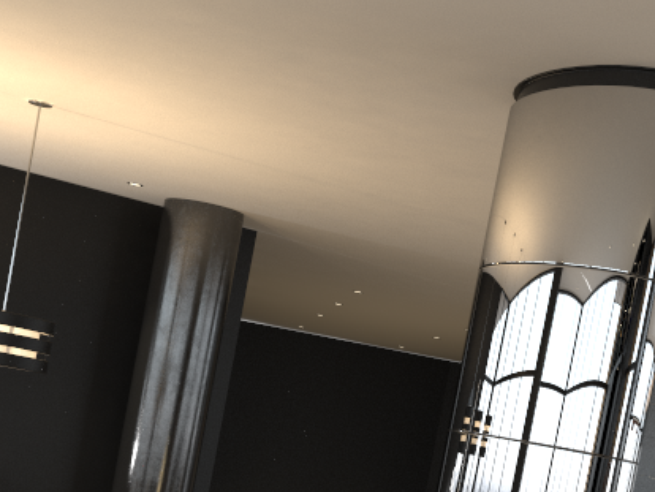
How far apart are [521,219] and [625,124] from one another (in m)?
0.46

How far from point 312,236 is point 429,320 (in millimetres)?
4926

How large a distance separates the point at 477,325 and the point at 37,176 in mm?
5295

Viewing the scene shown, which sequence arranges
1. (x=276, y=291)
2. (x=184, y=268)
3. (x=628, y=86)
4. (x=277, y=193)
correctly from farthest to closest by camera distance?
(x=276, y=291) → (x=184, y=268) → (x=277, y=193) → (x=628, y=86)

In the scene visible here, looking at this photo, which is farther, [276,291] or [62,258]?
[276,291]

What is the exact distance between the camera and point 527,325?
4.70 meters

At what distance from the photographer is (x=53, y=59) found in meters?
6.15

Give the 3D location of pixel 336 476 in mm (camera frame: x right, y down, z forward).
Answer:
(133, 3337, 20163)

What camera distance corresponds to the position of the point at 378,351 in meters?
20.4

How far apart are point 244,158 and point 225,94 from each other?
1.44 m

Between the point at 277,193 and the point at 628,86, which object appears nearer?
the point at 628,86

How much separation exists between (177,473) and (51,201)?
204 cm

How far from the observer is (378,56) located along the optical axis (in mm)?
5150

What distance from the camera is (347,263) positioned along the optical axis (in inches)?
444

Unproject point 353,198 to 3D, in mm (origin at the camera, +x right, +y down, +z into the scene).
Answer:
(148, -263, 8205)

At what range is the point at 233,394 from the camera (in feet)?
66.1

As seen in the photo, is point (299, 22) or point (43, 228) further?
point (43, 228)

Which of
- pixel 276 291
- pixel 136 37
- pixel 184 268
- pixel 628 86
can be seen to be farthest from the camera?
pixel 276 291

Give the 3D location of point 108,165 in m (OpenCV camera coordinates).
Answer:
(-1.33, -0.48, 8.68)

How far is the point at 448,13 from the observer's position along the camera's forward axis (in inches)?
178

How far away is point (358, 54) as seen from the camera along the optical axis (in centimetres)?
518

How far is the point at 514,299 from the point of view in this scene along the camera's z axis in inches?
188

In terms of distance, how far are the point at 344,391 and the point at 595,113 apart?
51.9 ft
